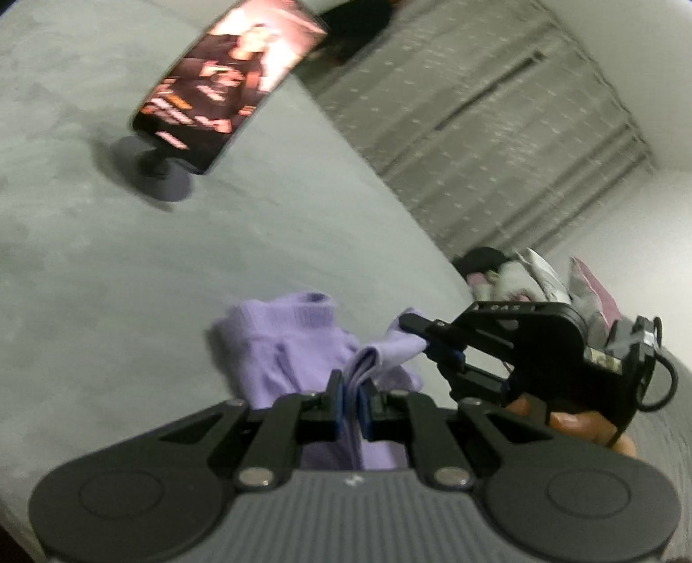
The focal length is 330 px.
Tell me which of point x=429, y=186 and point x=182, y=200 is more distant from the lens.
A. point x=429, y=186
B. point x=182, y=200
A
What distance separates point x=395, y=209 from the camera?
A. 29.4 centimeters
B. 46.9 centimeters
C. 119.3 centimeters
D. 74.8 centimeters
C
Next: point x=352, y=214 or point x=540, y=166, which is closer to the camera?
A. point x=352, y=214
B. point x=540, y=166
A
